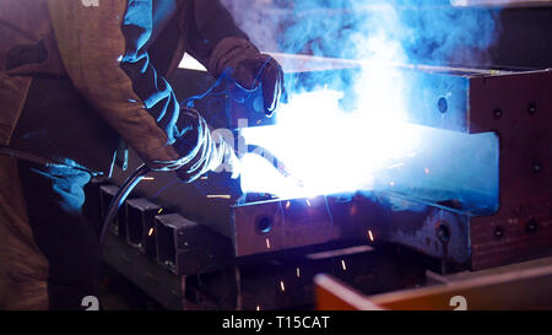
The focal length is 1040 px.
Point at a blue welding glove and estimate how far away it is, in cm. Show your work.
Location: (249, 69)
Edges: (218, 43), (283, 96)
Apparent size = √((283 − 218)² + (96 − 43)²) = 84 px
Actual size ≈ 19.0 cm
Depth = focal length × actual size ÷ apparent size = 1040 × 19.0 ÷ 84 = 235.2 cm
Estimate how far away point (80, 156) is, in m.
2.23
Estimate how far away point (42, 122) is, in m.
2.17
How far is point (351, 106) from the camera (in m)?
2.31
